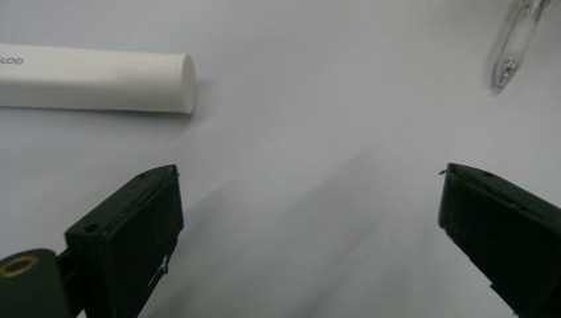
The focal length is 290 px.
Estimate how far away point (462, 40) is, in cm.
17.1
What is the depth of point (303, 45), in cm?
15.6
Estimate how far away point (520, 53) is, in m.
0.161
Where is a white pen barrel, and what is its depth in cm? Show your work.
Position in the image: (53, 77)
Opposite edges: (96, 109), (98, 51)
Size in the image = √((98 − 96)² + (109 − 51)²) = 58 px
Actual size ≈ 2.3 cm
Depth = focal length × actual size ÷ size in the image = 290 × 2.3 ÷ 58 = 11.5 cm
